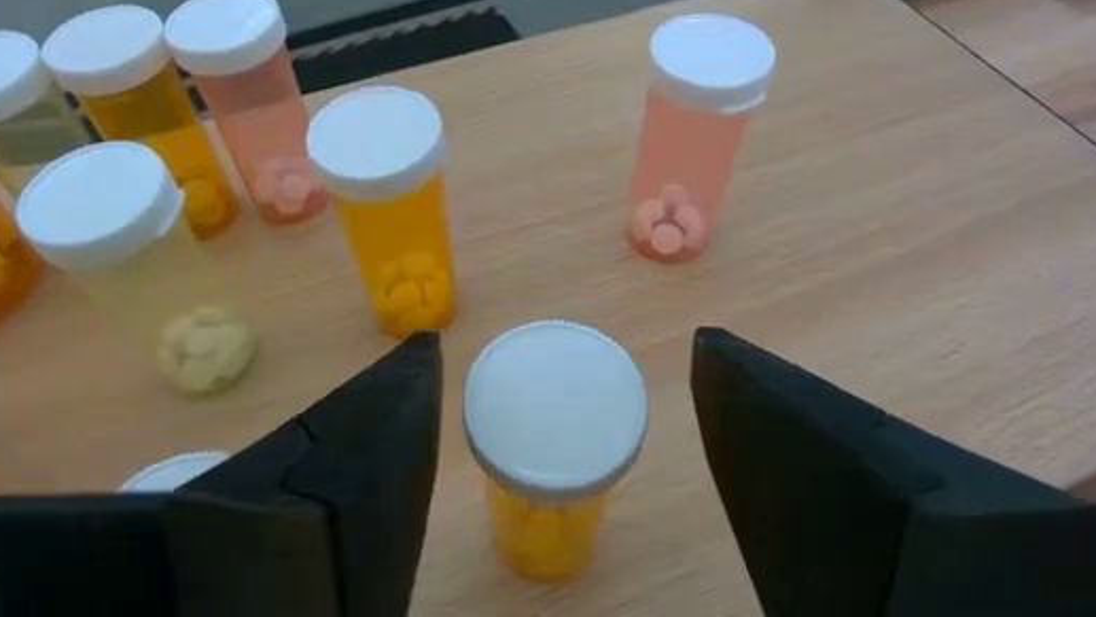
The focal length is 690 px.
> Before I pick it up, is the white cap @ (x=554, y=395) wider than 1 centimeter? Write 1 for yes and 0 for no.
1
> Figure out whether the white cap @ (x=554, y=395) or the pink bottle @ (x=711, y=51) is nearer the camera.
The white cap is in front.
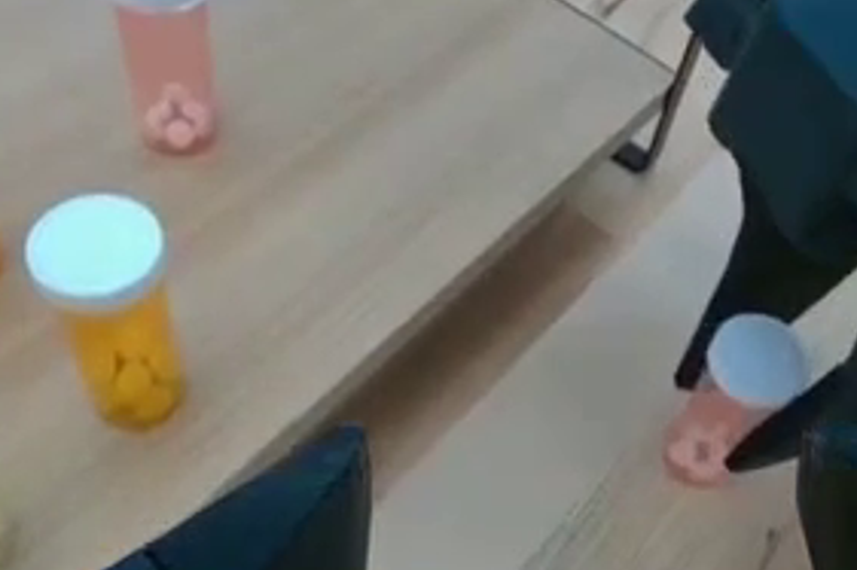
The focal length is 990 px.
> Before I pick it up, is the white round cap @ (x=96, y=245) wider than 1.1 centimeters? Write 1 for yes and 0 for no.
1
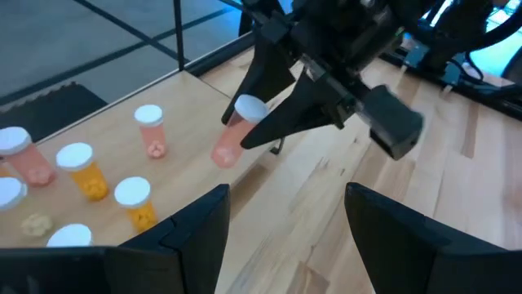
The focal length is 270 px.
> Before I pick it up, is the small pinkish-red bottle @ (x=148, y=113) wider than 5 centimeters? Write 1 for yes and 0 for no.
0
